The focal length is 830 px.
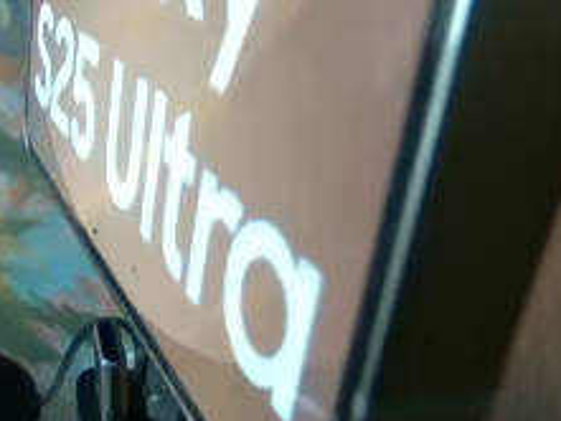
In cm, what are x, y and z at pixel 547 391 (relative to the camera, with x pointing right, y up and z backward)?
(9.8, -7.0, -34.3)

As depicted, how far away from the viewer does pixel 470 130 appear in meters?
0.038

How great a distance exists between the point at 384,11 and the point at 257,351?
21 mm

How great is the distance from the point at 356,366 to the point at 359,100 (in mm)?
13

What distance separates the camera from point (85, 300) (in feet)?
4.401

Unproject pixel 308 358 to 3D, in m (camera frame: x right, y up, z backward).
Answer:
(0.001, -0.008, -0.046)

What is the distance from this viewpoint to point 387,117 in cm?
4.0

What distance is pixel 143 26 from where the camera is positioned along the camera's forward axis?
6.5cm

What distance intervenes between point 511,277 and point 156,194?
31mm

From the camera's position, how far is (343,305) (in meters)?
0.043

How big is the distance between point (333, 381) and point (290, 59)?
17 mm

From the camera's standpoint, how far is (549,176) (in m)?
0.040

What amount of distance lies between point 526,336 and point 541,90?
0.341 meters

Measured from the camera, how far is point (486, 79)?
0.122 feet

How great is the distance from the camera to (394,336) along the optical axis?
0.134ft

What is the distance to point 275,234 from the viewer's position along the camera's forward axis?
1.89 inches

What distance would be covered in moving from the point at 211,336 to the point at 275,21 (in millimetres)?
21

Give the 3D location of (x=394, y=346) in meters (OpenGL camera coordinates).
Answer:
(0.005, -0.006, -0.041)
